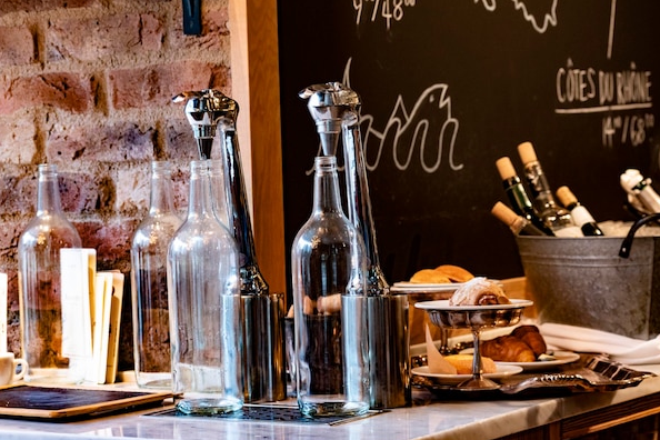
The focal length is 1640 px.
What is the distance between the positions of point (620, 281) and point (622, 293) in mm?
26

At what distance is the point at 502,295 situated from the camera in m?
2.47

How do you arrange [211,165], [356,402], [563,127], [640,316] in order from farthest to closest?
[563,127] → [640,316] → [211,165] → [356,402]

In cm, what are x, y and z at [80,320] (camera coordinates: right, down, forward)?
(-42, 17, 278)

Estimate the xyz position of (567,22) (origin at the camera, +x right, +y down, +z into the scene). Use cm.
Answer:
(59, -49, 408)

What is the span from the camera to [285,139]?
292 cm

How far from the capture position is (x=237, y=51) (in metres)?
2.73

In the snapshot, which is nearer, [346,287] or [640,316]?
[346,287]

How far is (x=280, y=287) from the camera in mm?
2753

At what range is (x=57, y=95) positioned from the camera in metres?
2.98

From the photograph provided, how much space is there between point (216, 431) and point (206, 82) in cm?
87

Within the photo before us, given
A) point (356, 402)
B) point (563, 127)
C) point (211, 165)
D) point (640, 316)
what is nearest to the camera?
point (356, 402)

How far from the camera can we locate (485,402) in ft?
7.63

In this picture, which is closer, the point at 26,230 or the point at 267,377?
the point at 267,377

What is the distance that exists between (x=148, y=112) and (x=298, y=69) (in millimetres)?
287

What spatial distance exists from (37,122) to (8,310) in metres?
0.35

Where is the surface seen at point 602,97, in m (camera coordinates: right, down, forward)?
(0.71, -0.32, 4.25)

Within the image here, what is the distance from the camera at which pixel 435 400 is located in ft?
7.79

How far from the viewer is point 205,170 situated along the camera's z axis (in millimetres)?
2479

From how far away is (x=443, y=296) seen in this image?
288cm

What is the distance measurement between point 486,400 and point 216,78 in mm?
781

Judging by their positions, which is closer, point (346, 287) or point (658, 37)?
point (346, 287)

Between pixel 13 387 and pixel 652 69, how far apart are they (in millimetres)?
2489
